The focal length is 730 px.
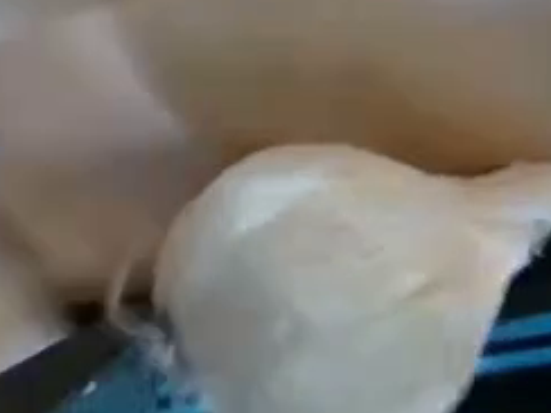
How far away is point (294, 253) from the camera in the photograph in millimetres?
96

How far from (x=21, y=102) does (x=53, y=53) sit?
0.51 inches

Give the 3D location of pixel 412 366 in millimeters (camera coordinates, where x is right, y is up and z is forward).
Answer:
(18, -20, 93)

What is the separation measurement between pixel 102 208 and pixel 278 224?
5.1 cm

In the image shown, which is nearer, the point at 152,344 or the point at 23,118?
the point at 152,344

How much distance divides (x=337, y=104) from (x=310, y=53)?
0.036 ft

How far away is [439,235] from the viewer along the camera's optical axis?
0.096 m

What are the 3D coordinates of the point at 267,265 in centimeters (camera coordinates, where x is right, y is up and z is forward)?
(-0.1, -0.8, 9.7)

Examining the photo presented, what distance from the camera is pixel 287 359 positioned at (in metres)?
0.095

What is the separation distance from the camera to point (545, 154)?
11.6 cm

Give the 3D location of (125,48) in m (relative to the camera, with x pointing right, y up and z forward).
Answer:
(-0.021, 0.022, 0.105)

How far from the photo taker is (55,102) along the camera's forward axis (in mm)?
115

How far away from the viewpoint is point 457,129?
0.113 metres

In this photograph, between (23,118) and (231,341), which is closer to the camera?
(231,341)

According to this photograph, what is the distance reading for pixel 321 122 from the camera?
4.47 inches

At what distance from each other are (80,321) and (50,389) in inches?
3.90

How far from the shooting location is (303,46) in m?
0.102

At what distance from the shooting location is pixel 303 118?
0.113 meters

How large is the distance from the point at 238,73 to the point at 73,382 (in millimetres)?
49

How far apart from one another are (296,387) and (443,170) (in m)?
0.047
